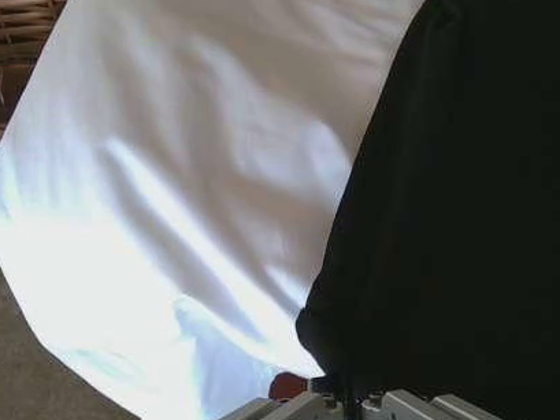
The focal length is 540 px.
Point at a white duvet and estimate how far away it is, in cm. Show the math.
Position in the image: (188, 159)
Opposite edges: (19, 107), (338, 198)
Size in pixels = √((338 - 19)² + (198 - 107)²) = 332 px
Real size ≈ 17.5 cm
Distance = focal length × real size / size in pixels = 540 × 17.5 / 332 = 28.5 cm
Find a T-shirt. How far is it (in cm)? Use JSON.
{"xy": [557, 173], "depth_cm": 29.5}
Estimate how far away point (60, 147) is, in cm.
26.9
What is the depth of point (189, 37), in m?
0.299
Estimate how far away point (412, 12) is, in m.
0.366
